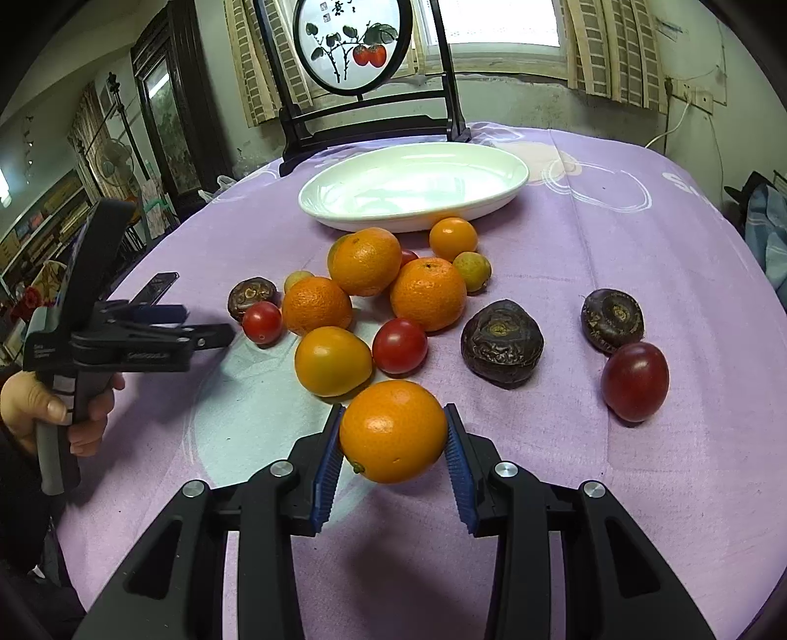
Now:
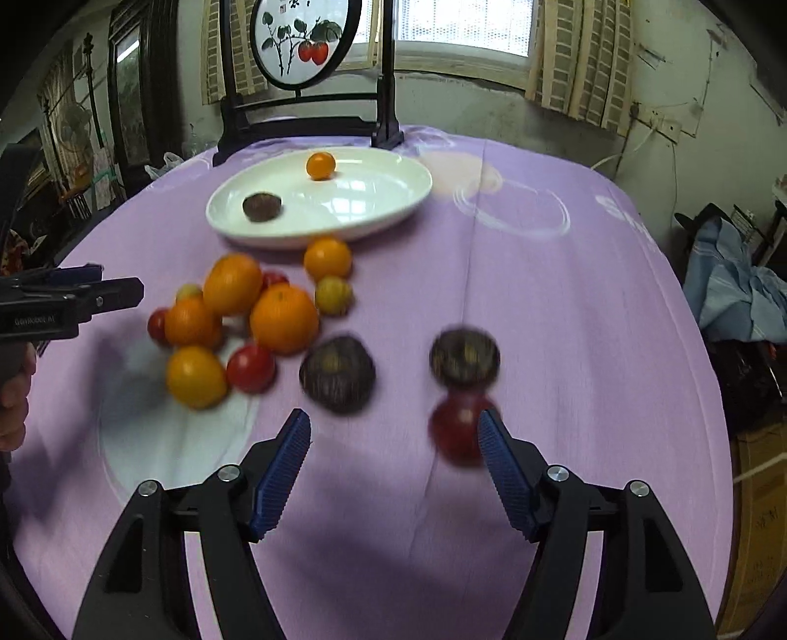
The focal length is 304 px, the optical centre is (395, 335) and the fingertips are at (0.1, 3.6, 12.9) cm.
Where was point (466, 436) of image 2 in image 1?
[646, 387]
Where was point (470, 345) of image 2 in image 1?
[618, 304]
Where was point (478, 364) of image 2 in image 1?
[629, 321]
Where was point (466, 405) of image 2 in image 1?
[639, 356]
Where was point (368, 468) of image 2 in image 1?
[549, 437]
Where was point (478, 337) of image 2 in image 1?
[622, 297]
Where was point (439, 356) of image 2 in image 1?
[594, 317]
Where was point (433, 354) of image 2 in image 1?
[586, 317]
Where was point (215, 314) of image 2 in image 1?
[345, 294]
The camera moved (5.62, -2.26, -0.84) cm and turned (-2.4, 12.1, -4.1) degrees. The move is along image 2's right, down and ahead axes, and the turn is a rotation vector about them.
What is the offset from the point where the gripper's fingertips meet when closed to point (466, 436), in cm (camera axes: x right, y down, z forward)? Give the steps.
Match in image 1: (646, 387)
Lens distortion: too large to triangulate
Estimated depth ≈ 13.2 cm
Right of the camera ≈ 3.3 cm
Down from the camera ≈ 4.7 cm
From the fingertips = (right, down, depth) − fingertips = (3.3, 4.7, 13.2) − (0.1, 3.6, 12.9) = (3.2, 1.1, 0.3) cm
Would closing now pinch that exact spot? maybe
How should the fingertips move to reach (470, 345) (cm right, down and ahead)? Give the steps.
Match in image 1: (618, 304)
Lens distortion: too large to triangulate
Estimated depth ≈ 17.8 cm
Right of the camera = (x − centre x) × depth / focal length = (470 − 395) × 17.8 / 304 = 4.4 cm
Down from the camera = (y − centre y) × depth / focal length = (345 − 335) × 17.8 / 304 = 0.6 cm
From the fingertips = (right, down, depth) − fingertips = (4.4, 0.6, 17.8) − (0.1, 3.6, 12.9) = (4.3, -3.0, 4.9) cm
Would closing now pinch that exact spot? no
